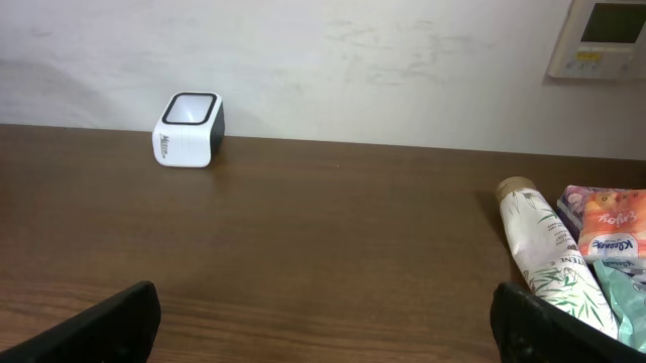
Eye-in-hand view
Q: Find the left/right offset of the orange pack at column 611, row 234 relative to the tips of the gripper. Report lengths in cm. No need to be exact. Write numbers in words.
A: twenty-eight centimetres to the right
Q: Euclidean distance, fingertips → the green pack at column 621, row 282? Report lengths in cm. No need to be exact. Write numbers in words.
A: thirty-three centimetres
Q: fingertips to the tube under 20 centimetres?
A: no
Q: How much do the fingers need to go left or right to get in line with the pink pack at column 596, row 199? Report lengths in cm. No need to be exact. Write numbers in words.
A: thirty centimetres to the right
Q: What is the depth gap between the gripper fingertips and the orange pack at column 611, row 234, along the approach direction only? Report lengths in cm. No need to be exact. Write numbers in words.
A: nineteen centimetres
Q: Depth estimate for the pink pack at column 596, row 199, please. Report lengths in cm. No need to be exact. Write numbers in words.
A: thirty-five centimetres
